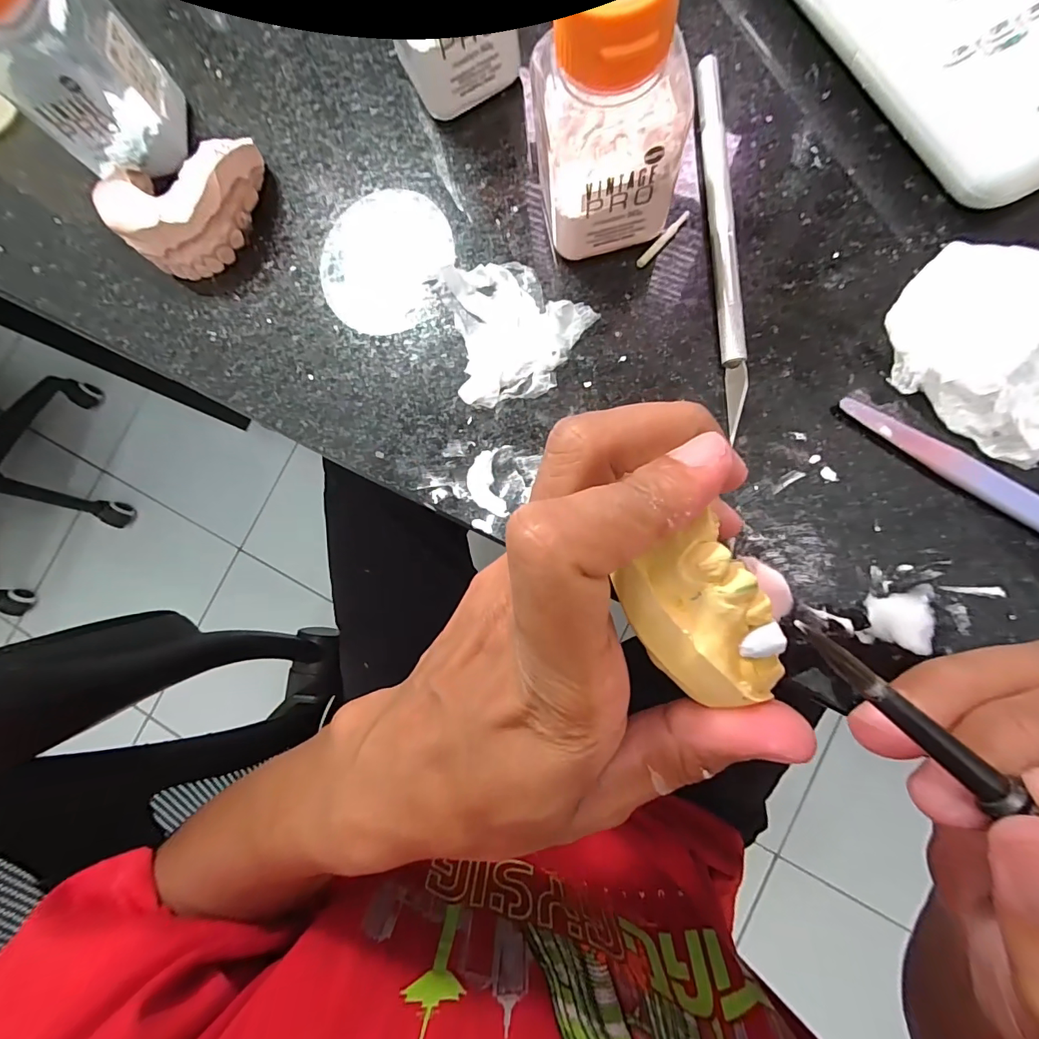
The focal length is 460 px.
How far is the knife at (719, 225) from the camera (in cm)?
16.3
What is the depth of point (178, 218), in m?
0.17
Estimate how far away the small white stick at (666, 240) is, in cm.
16.8
